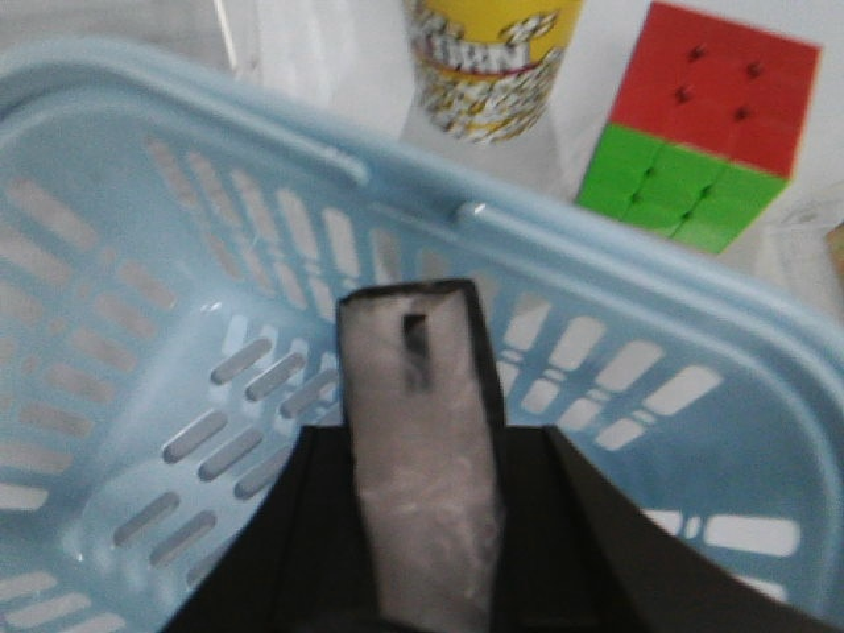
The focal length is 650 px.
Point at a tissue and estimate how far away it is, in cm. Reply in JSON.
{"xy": [420, 422], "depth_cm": 9.8}
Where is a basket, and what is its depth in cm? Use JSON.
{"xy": [396, 178], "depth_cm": 20.4}
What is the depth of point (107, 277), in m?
0.30
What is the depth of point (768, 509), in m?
0.20
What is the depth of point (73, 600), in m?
0.29
